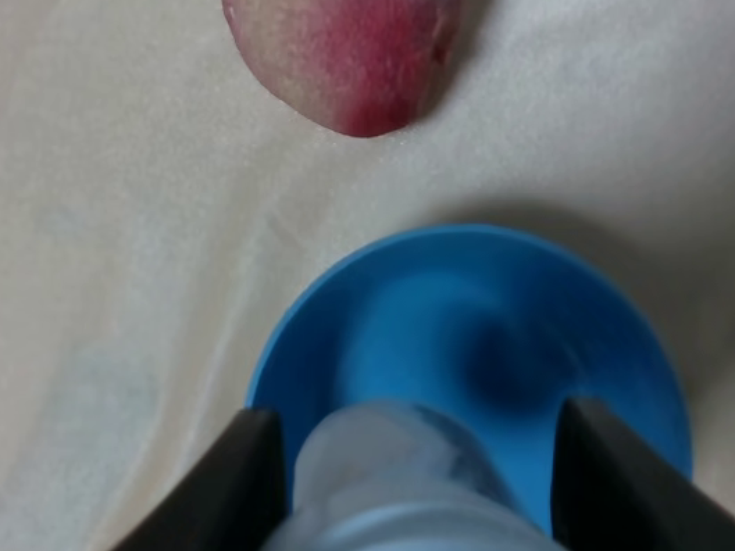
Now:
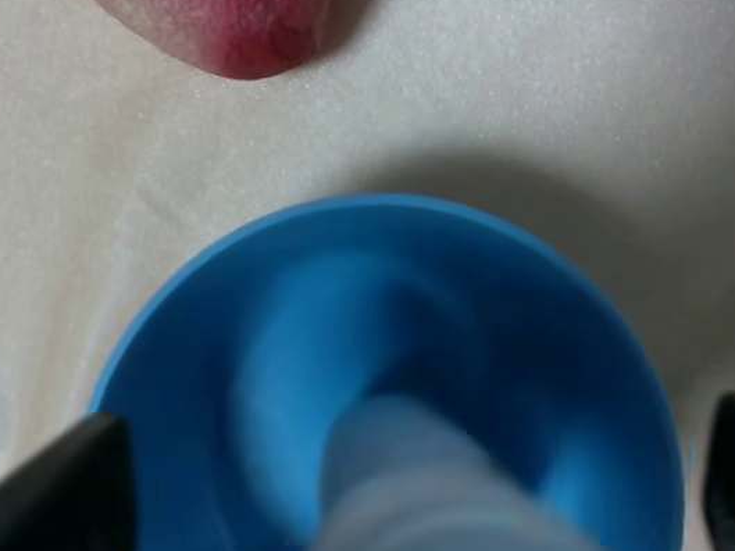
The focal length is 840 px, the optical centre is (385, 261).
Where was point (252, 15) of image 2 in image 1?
[380, 92]
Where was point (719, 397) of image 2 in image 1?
[720, 400]
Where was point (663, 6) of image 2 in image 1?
[680, 93]
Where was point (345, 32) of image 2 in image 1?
[432, 104]
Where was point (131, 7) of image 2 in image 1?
[290, 82]
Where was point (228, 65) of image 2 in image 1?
[354, 126]
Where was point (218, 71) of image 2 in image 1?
[343, 130]
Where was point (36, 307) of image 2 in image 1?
[184, 307]
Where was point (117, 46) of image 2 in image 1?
[256, 108]
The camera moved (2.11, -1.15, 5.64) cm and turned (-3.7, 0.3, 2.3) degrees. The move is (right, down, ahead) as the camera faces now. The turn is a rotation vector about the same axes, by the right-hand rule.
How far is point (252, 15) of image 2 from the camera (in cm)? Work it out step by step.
Same point in image 1: (380, 92)
Lens distortion: small
Without the rotation = (380, 92) rotated by (3.7, -0.3, -2.3) degrees = (368, 35)
Shift in x = 368 − 252 = 116 px
Pixels from centre = 368 − 385 = -17 px
Depth = (focal length × move right − pixels from centre × move ahead) / shift = (840 × 2.11 − (-17) × 5.64) / 116 = (1772.4 − (-95.88)) / 116 = 1868.28 / 116 = 16.1 cm
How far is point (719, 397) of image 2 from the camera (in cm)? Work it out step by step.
Same point in image 1: (720, 400)
Lens distortion: small
Without the rotation = (720, 400) rotated by (3.7, -0.3, -2.3) degrees = (716, 331)
Shift in y = 331 − 397 = -66 px
Pixels from centre = 331 − 261 = 70 px
Depth = (focal length × move down − pixels from centre × move ahead) / shift = (840 × (-1.15) − 70 × 5.64) / (-66) = (-966 − 394.8) / (-66) = -1360.8 / (-66) = 20.6 cm
